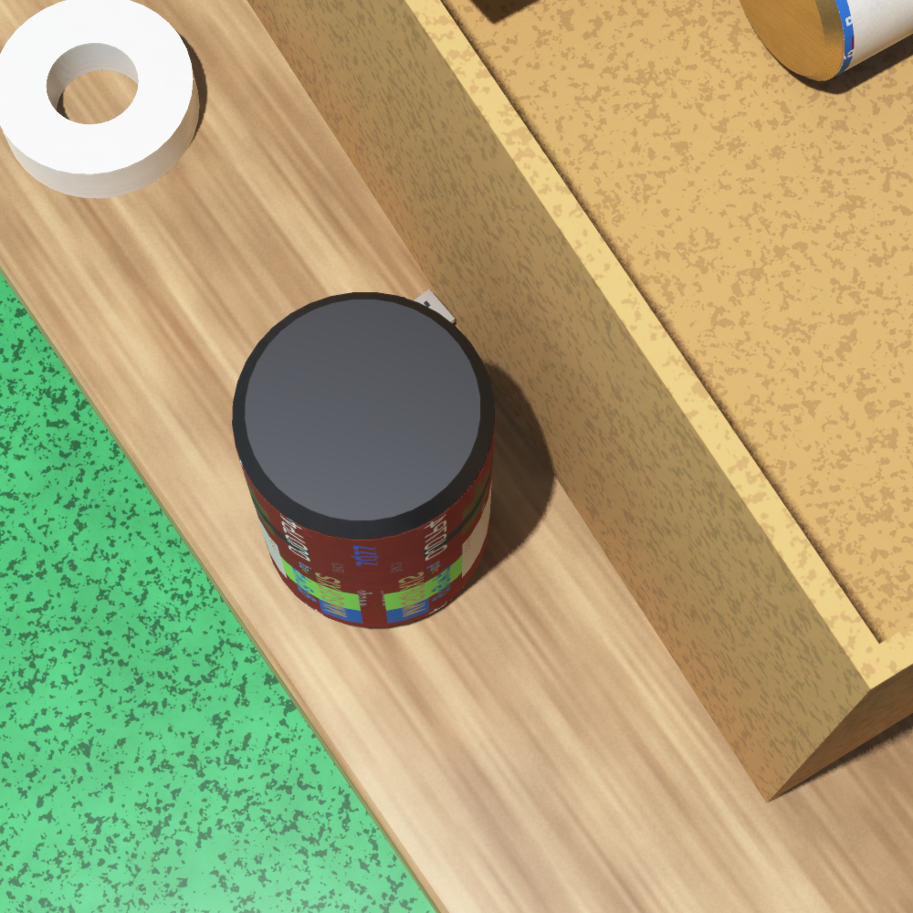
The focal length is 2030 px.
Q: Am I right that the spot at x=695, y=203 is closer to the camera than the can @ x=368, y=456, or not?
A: No.
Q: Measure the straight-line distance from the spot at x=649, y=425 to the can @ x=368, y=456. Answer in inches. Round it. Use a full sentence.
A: Taking depth into account, the spot at x=649, y=425 and the can @ x=368, y=456 are 3 in apart.
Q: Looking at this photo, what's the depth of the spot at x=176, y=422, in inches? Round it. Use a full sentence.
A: The estimated depth of the spot at x=176, y=422 from the camera is 27 in.
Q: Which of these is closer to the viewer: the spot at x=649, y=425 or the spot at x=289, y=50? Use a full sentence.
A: When the spot at x=649, y=425 and the spot at x=289, y=50 are compared by distance to the camera, the closer is the spot at x=649, y=425.
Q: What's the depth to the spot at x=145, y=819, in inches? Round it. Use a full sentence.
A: The z-distance from the camera to the spot at x=145, y=819 is 55 in.
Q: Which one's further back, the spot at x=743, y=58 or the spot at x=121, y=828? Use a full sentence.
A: Between the spot at x=743, y=58 and the spot at x=121, y=828, the object deeper in the scene is the spot at x=121, y=828.
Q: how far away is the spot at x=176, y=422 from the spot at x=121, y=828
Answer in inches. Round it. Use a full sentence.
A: A string stretched from the spot at x=121, y=828 to the spot at x=176, y=422 would measure 31 in.
